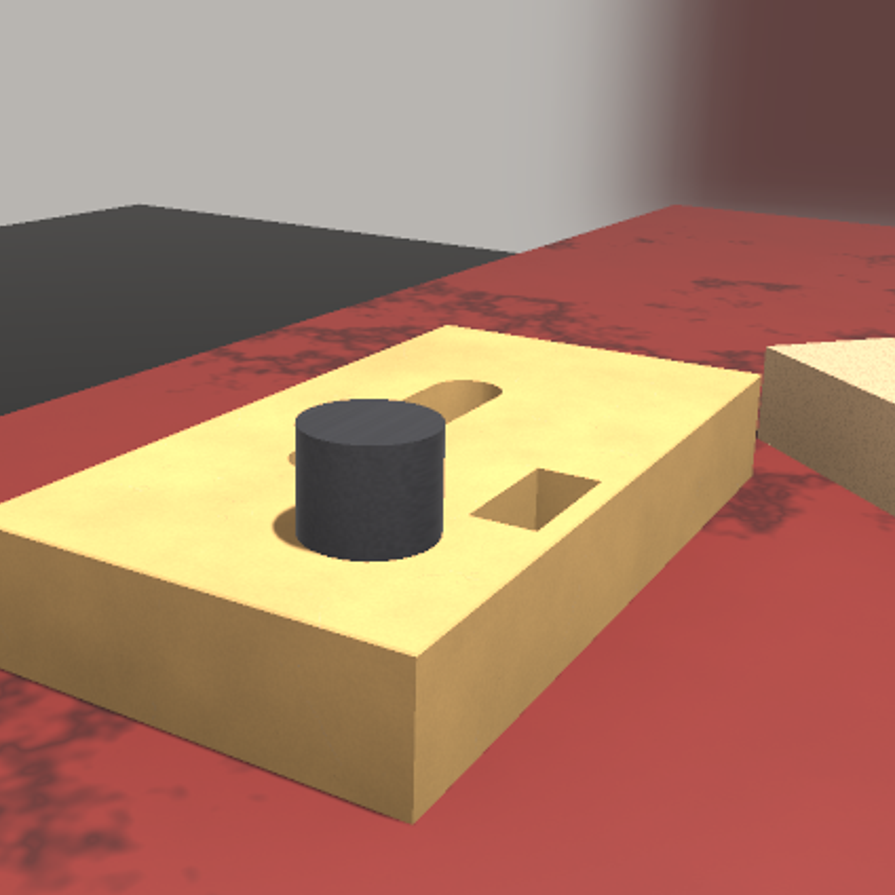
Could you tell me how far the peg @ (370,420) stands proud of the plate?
2.5 cm.
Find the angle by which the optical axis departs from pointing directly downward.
71 degrees.
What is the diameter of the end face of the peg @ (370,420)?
3.2 cm.
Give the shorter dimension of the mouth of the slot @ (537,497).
1.7 cm.
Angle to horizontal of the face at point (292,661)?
90 degrees.
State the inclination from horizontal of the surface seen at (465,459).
0 degrees.
